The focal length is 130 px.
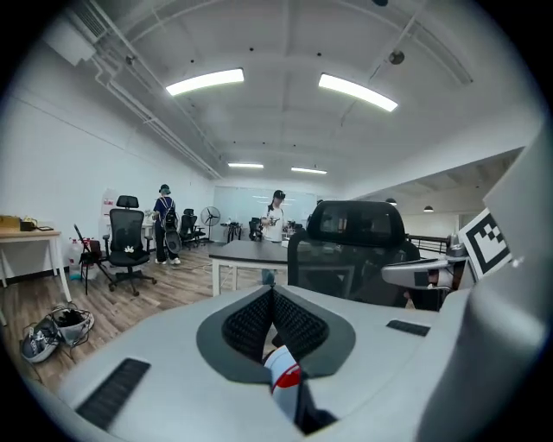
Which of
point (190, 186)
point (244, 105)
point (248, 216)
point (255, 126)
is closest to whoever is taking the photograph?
point (244, 105)

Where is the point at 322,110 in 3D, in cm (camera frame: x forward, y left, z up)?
(248.1, -113.7, 267.3)

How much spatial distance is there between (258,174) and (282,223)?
404.8 centimetres

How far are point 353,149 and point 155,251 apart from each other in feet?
22.06

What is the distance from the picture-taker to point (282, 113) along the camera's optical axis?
2.76 meters

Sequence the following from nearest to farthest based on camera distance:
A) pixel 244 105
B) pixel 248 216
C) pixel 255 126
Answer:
pixel 244 105 → pixel 255 126 → pixel 248 216

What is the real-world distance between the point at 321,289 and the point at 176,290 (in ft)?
6.38

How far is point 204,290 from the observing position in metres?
1.60

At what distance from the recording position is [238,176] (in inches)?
212.87

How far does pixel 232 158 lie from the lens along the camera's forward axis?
5.09 m

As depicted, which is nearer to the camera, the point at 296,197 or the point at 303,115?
the point at 303,115

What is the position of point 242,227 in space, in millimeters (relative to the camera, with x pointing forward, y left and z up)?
(5179, 1343, -244)

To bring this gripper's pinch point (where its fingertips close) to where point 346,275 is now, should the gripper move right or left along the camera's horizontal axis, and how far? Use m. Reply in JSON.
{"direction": "right", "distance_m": 0.258}

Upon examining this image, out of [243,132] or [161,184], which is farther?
[243,132]

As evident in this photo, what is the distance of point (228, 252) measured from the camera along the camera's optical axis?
1026mm

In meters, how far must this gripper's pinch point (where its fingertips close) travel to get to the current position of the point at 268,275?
1.95

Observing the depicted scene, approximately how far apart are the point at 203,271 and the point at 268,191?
3979 mm

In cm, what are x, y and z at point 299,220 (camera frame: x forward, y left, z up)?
(543.7, -100.8, 3.8)

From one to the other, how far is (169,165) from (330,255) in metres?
4.29

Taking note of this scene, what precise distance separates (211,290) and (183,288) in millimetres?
406

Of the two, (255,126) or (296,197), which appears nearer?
(255,126)

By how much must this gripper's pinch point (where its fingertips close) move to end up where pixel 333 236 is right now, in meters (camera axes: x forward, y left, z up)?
(0.373, -0.220, -0.004)

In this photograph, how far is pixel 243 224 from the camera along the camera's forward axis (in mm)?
5194

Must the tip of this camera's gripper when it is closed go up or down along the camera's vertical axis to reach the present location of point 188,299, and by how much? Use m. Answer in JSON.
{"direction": "down", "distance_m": 0.927}

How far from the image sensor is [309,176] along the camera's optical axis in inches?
211.61

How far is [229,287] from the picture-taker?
1.79 metres

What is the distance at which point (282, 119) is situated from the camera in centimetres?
299.3
